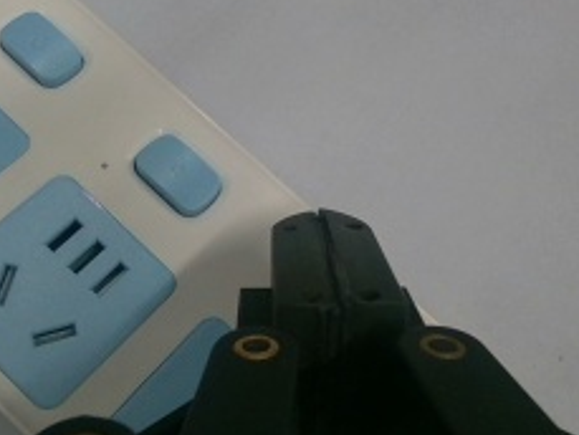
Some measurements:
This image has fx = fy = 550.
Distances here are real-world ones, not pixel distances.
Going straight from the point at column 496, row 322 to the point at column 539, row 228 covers 1.3 inches.
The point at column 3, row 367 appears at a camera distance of 3.8 inches.
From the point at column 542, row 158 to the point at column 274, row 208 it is 3.9 inches.
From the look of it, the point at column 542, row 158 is 6.9 inches from the camera.
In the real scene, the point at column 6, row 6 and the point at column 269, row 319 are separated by 3.7 inches, point to point.
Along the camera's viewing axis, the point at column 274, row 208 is 4.8 inches out.
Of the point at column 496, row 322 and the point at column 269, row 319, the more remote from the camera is the point at column 496, row 322.
